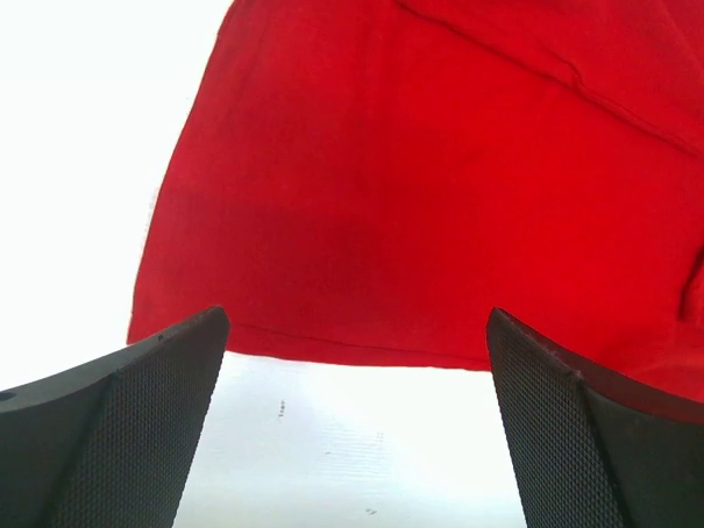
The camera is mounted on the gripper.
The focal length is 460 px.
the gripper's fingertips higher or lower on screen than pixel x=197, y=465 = higher
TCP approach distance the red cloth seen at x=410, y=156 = 0.140 m
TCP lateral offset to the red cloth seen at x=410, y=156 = 0.027 m to the right
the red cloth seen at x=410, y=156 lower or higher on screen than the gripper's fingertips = higher
